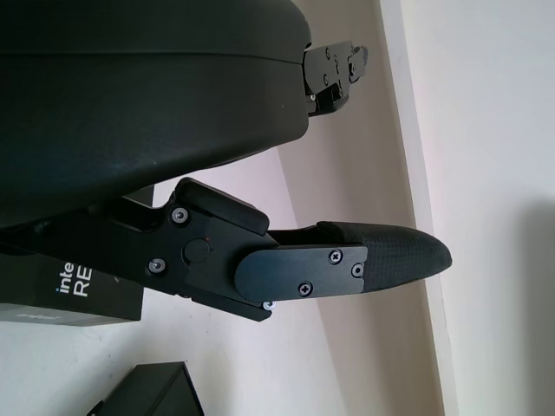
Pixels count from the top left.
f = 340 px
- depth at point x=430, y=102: 438 mm
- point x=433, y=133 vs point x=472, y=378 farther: Point x=472, y=378
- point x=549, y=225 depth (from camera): 464 mm
